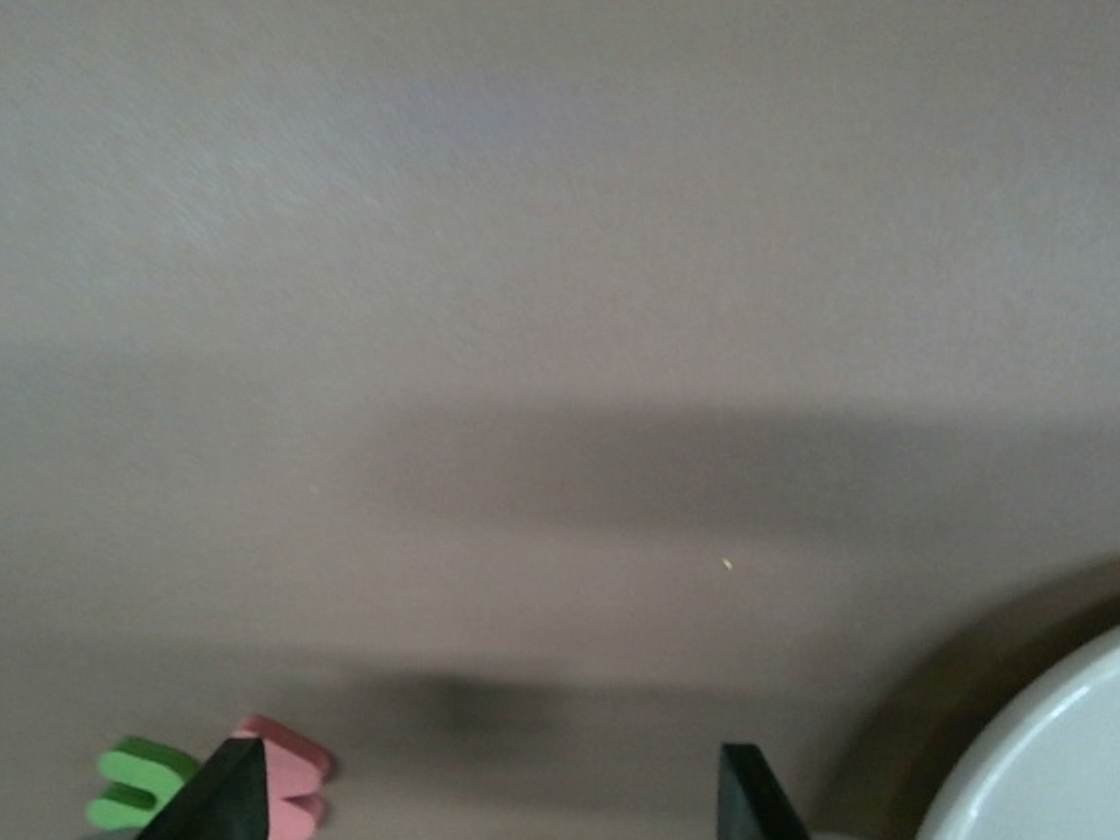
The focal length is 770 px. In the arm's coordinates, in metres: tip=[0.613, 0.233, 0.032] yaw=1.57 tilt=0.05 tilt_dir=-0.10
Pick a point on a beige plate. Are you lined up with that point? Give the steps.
Beige plate: at (1085, 795)
Going straight down, the gripper lands at: (507, 687)
Offset right in the image ≈ 0.151 m
Offset up in the image ≈ -0.029 m
Image right, in the arm's axes = (cos(yaw), sin(yaw)) = (cos(1.57), sin(1.57)) = (0.001, 1.000)
Image up, in the arm's axes = (-sin(yaw), cos(yaw)) = (-1.000, 0.001)
Move = offset right * image right + offset up * image up = 0.151 * (0.001, 1.000) + (-0.029) * (-1.000, 0.001) = (0.029, 0.151) m
Goal = tip + move = (0.613, 0.233) + (0.029, 0.151) = (0.642, 0.384) m
Length of the move = sqrt(0.029^2 + 0.151^2) = 0.154 m
Lined up (within 0.02 m)? 0.154 >= 0.02, so no
